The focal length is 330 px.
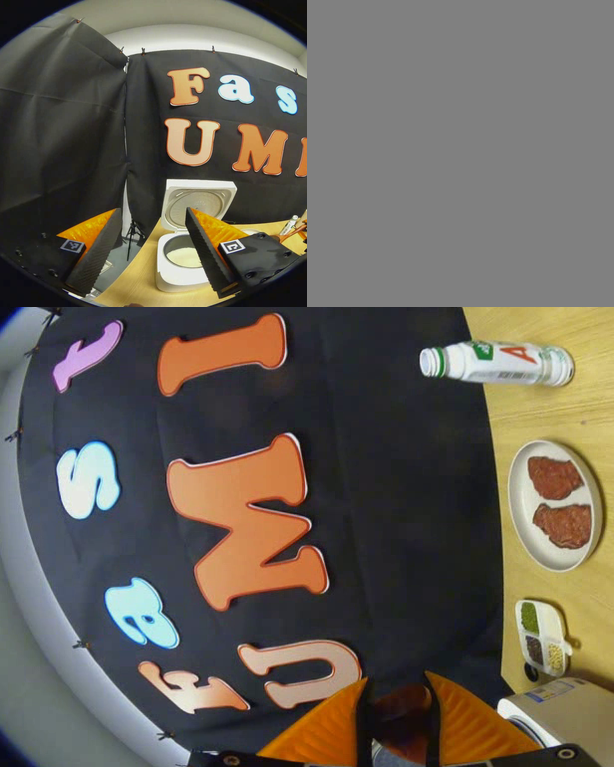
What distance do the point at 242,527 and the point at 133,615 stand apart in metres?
0.469

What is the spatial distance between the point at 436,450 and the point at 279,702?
891 mm

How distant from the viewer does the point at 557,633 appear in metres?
0.391

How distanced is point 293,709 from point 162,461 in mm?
851

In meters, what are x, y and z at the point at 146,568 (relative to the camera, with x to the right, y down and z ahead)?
(-0.418, 0.086, 0.739)

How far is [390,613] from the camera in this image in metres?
0.734

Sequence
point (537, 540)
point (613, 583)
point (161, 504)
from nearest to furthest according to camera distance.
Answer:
point (613, 583), point (537, 540), point (161, 504)

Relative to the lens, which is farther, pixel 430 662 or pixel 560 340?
pixel 430 662

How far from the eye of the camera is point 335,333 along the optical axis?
55.4cm

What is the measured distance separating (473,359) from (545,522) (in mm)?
317

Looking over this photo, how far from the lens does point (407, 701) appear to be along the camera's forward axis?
10.8 cm

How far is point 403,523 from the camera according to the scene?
26.22 inches

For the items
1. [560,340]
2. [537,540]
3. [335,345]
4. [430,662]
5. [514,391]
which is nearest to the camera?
[560,340]

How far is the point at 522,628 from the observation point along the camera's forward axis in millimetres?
505

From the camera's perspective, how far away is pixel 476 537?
660mm

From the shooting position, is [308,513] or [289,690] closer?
[308,513]

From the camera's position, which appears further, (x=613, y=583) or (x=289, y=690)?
(x=289, y=690)

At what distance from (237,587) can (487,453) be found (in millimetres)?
664

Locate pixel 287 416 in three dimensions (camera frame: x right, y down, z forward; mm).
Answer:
(-52, -278, 617)

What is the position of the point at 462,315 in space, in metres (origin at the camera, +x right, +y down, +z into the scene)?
(0.307, -0.595, 0.507)

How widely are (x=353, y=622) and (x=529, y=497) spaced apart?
20.23 inches

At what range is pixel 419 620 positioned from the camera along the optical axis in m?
0.741

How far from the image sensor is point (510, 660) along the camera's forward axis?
633 mm
